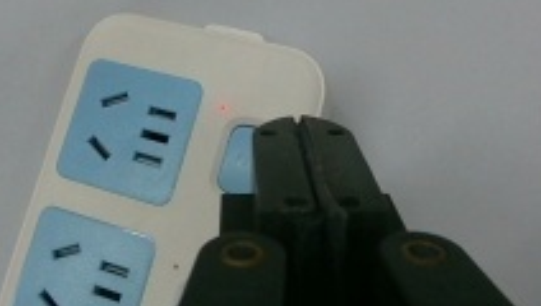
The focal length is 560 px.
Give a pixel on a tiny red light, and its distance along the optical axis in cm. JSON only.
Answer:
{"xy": [218, 105], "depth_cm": 14.4}

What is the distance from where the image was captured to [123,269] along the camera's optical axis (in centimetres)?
14.3

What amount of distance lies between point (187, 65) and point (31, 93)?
0.234 feet

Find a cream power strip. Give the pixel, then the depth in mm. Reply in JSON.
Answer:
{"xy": [133, 202], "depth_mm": 143}

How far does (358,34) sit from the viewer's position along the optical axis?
0.17 metres

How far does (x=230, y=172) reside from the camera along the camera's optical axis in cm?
14.1

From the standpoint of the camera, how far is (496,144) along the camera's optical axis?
161 millimetres

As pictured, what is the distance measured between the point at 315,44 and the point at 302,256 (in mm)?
106

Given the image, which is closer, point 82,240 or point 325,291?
point 325,291

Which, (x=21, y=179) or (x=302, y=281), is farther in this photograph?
(x=21, y=179)

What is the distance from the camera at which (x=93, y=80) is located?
151mm

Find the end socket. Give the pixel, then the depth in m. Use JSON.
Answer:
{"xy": [126, 131], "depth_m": 0.147}

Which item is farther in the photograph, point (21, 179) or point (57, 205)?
point (21, 179)

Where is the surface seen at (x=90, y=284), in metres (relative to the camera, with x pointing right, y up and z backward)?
(-0.046, -0.033, -0.142)

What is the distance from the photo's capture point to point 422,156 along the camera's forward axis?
16.4 centimetres

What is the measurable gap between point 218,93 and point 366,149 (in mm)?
50

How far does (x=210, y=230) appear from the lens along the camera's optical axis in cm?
13.9

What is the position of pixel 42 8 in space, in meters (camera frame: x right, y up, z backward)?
(-0.081, 0.051, -0.191)

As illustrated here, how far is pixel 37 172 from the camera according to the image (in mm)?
181

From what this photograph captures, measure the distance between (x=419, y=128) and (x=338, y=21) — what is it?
4.2 centimetres

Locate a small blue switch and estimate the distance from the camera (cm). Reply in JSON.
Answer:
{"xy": [233, 159], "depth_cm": 14.1}
